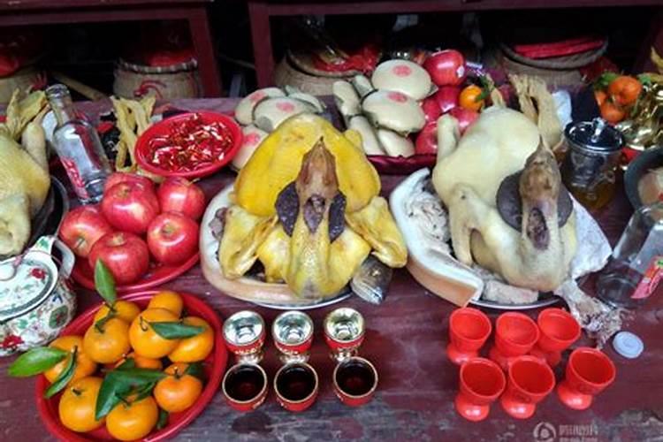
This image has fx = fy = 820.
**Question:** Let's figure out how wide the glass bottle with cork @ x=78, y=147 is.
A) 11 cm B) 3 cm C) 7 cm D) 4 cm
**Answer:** C

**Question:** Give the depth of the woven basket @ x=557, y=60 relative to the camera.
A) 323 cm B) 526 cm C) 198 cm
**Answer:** C

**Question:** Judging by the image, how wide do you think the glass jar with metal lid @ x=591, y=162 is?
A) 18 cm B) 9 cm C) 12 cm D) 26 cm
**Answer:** B

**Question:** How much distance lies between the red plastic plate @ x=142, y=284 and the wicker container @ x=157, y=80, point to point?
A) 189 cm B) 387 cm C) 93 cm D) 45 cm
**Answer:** C

